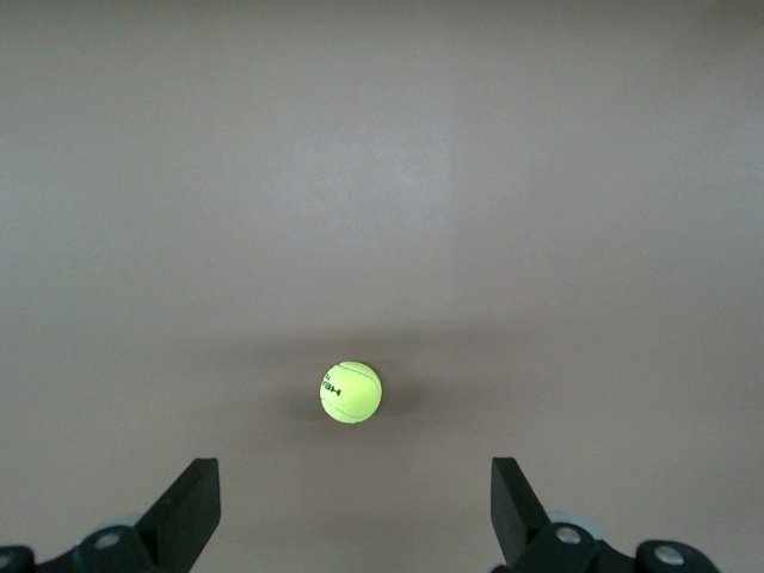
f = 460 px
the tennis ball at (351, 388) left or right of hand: Left.
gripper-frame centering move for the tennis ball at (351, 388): Left by 2.5 centimetres and down by 6.4 centimetres.
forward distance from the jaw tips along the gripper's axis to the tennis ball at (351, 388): 30.6 centimetres.
